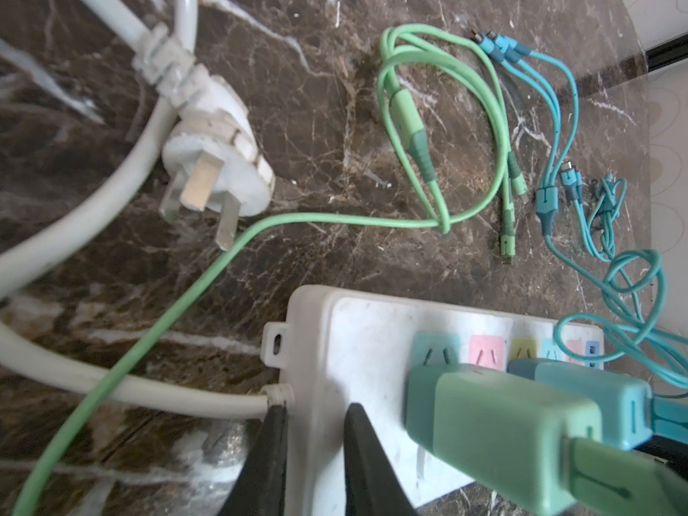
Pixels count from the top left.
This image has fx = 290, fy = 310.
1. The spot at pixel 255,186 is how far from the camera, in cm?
8.4
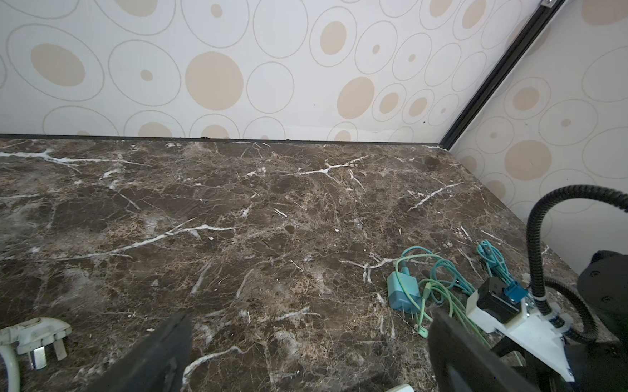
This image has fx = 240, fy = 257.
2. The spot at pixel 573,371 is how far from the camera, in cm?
23.7
